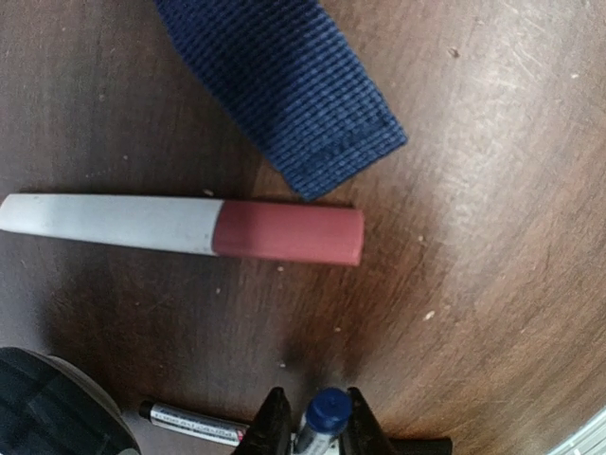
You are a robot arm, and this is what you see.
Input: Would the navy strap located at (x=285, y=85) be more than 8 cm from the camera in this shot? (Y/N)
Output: N
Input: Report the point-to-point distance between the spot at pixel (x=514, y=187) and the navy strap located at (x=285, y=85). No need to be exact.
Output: 5 cm
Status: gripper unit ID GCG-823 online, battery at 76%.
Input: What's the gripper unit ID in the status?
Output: It's GCG-823.
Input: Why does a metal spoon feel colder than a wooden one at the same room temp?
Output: Metal conducts heat away from your hand faster than wood does.
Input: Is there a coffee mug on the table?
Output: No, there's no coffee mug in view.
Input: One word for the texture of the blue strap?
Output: Woven
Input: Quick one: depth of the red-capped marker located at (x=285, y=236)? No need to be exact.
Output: 6 cm
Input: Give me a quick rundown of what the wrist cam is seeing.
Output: The camera looks down at a dark brown wooden surface with a red-and-white marker and a dark blue woven strap lying on it. At the bottom edge, black gripper fingers are around a blue-tipped item, with a thin pen-like item with printed text behind them. A dark rounded object sits in the lower left corner.
